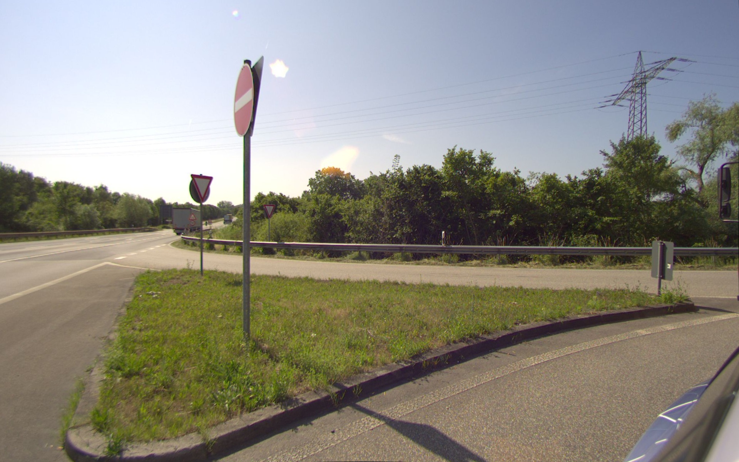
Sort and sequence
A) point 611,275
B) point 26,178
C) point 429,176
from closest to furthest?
point 611,275 → point 429,176 → point 26,178

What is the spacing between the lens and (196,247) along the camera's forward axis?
25.7 meters

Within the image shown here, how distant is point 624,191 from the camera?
2793 cm

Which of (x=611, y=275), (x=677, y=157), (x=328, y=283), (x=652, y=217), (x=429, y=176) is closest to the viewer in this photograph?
(x=328, y=283)

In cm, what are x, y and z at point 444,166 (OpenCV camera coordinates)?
(450, -324, 2158)

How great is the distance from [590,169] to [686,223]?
21.4 ft

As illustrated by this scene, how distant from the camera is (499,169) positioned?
78.9 feet

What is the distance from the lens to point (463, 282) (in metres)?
10.5

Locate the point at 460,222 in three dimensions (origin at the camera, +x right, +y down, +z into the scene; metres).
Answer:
(6.78, -0.28, 26.93)

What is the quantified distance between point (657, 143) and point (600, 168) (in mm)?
4164

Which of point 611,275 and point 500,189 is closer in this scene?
point 611,275

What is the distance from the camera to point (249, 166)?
4242 mm

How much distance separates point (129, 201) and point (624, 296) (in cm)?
8296

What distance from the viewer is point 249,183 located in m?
4.25

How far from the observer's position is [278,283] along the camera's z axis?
355 inches

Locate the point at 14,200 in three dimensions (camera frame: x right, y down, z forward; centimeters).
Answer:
(-5172, -377, 5647)

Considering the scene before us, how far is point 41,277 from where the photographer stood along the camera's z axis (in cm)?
1107

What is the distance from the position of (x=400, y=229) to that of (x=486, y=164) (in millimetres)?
6489

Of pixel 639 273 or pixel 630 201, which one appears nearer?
pixel 639 273

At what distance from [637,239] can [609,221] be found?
7.40 m

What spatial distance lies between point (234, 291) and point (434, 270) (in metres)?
7.62

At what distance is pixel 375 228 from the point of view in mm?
24333

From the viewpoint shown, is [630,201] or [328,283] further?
[630,201]
